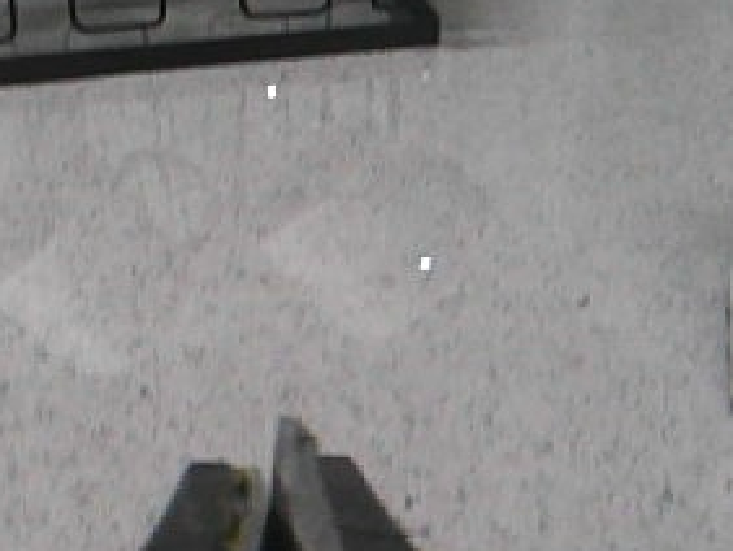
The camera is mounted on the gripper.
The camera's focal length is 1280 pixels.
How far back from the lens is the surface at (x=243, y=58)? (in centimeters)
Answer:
59.3 centimeters
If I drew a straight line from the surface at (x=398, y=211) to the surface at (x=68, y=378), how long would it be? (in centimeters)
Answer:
15.1 centimeters
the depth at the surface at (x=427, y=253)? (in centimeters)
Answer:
45.4 centimeters
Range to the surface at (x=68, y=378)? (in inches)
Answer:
15.1 inches
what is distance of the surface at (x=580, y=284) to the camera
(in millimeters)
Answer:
440 millimeters
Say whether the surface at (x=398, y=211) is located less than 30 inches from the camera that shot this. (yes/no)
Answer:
yes
